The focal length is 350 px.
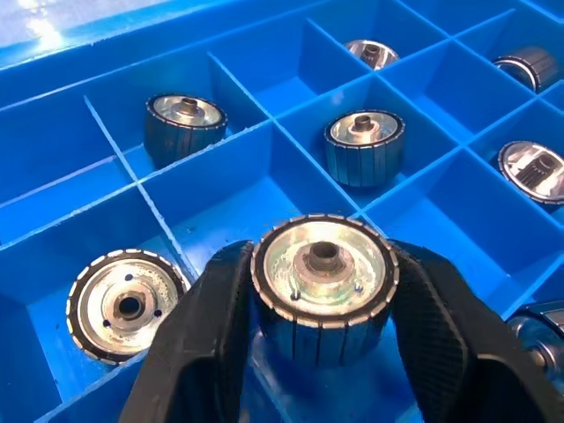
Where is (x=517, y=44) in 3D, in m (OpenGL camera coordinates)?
(0.132, 0.092, -0.189)

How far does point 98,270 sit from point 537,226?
0.511ft

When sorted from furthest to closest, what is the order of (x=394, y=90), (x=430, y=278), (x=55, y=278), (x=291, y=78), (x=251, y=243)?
(x=291, y=78)
(x=394, y=90)
(x=55, y=278)
(x=251, y=243)
(x=430, y=278)

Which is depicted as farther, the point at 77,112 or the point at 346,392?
the point at 77,112

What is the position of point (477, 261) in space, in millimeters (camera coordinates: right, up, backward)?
(86, -21, -149)

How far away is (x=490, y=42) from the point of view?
0.192 meters

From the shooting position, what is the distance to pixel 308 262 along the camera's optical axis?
0.085 meters

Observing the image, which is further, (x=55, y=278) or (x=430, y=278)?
(x=55, y=278)

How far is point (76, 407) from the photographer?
0.085m

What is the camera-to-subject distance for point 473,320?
0.063 meters

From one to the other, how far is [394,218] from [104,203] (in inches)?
4.46

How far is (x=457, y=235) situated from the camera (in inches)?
6.08

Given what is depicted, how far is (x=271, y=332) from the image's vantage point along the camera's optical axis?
8.5 cm

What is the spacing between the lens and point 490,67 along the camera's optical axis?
16.6 centimetres

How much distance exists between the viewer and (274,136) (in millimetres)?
141

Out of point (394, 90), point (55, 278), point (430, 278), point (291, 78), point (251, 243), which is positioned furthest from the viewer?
point (291, 78)

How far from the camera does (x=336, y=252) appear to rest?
8.5cm

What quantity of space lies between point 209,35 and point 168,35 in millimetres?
18

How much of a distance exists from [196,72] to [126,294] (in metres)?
0.099

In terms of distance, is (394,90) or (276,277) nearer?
(276,277)

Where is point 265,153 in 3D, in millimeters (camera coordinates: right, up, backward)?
(-5, 24, -147)

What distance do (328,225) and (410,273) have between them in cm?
2.5

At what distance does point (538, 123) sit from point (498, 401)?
149 millimetres
